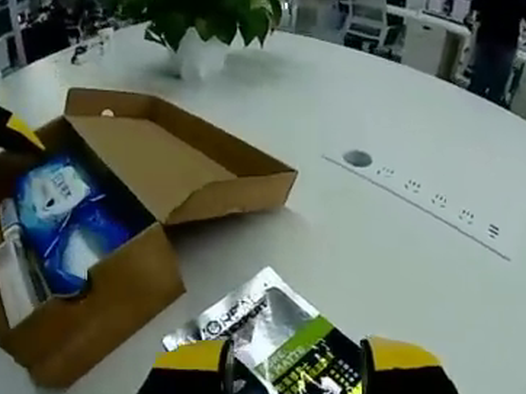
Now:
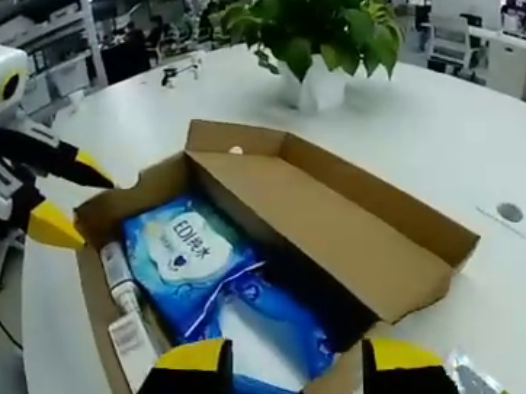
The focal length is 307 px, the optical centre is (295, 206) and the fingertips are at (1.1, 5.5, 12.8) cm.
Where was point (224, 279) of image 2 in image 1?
[75, 209]
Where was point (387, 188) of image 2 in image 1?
[217, 132]
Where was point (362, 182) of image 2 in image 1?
[197, 128]
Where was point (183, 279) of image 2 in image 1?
[51, 216]
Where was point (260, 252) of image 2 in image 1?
[103, 188]
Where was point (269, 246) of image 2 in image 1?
[107, 181]
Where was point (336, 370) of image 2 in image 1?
[120, 258]
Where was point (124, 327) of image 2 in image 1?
[2, 248]
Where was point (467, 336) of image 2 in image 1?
[283, 261]
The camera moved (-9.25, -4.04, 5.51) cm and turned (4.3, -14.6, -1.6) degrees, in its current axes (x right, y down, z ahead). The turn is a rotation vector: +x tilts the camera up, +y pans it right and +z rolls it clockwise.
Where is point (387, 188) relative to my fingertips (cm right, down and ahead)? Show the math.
Same point in image 1: (217, 132)
Lens distortion: small
Without the rotation = (217, 132) rotated by (-4.3, 14.6, 1.6) degrees = (299, 157)
Shift in x = 299 - 387 = -88 px
Pixels from centre = 299 - 295 = 4 px
Depth = (focal length · move right - pixels from centre · move ahead) / shift = (307 · (-9.25) - 4 · 5.51) / (-88) = (-2839.75 - 22.04) / (-88) = -2861.79 / (-88) = 32.5 cm
Right of the camera ≈ 10.0 cm
Down from the camera ≈ -2.0 cm
Offset = (right, down, depth) - fingertips = (10.0, -2.0, 32.5) - (1.1, 5.5, 12.8) = (8.9, -7.5, 19.7) cm
Would closing now pinch that exact spot? no
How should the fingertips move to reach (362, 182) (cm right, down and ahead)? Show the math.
Same point in image 1: (197, 128)
Lens distortion: small
Without the rotation = (197, 128) rotated by (-4.3, 14.6, 1.6) degrees = (281, 154)
Shift in x = 281 - 362 = -81 px
Pixels from centre = 281 - 295 = -14 px
Depth = (focal length · move right - pixels from centre · move ahead) / shift = (307 · (-9.25) - (-14) · 5.51) / (-81) = (-2839.75 - (-77.14)) / (-81) = -2762.61 / (-81) = 34.1 cm
Right of the camera = (x - centre x) · depth / focal length = (362 - 295) · 34.1 / 307 = 7.4 cm
Down from the camera = (y - centre y) · depth / focal length = (182 - 206) · 34.1 / 307 = -2.7 cm
Offset = (right, down, depth) - fingertips = (7.4, -2.7, 34.1) - (1.1, 5.5, 12.8) = (6.3, -8.2, 21.3) cm
Would closing now pinch that exact spot? no
